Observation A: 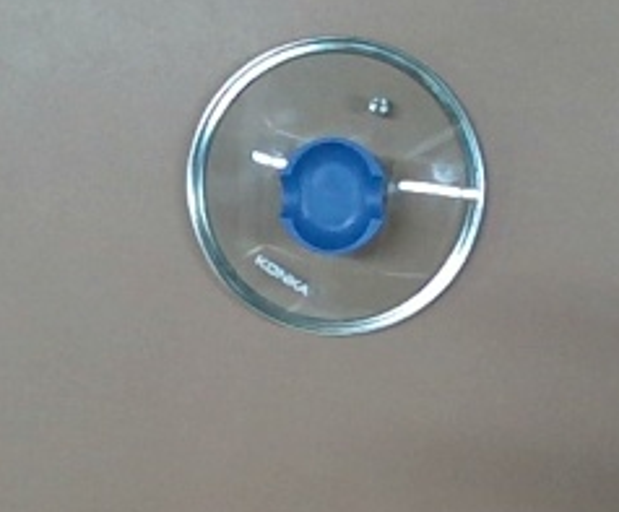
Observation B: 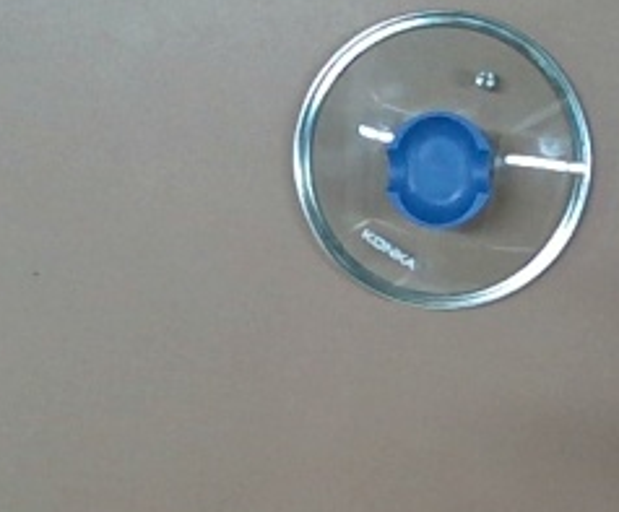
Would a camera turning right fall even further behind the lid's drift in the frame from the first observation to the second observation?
No
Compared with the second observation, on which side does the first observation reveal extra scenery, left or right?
Right
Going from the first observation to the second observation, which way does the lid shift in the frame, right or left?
Right
